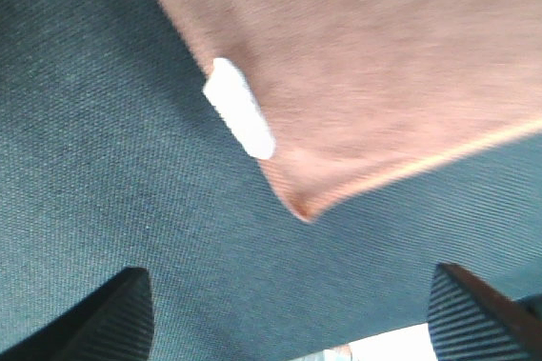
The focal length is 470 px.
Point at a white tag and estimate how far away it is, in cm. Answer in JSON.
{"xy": [227, 90], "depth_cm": 18.2}
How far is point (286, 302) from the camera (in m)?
0.252
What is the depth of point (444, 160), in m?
0.203
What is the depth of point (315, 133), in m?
0.194
